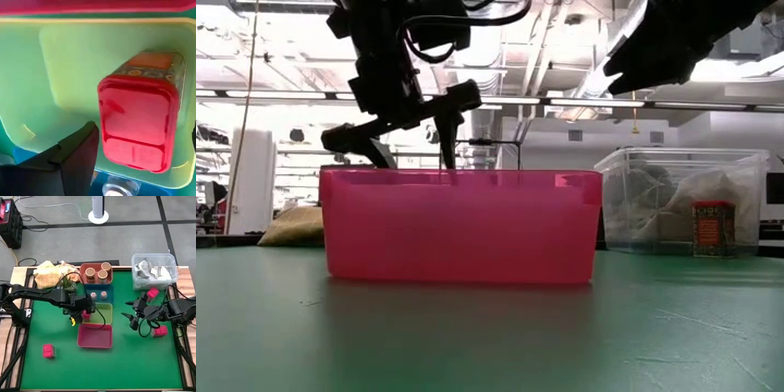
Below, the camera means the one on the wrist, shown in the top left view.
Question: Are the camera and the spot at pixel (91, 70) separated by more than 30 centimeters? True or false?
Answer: false

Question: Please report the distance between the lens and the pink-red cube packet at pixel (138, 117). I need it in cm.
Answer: 10.2

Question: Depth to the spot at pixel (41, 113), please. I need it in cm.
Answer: 23.2

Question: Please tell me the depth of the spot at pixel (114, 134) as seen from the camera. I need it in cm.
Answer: 11.6

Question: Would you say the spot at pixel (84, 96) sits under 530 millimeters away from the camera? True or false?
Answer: true

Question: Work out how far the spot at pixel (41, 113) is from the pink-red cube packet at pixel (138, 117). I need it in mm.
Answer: 159

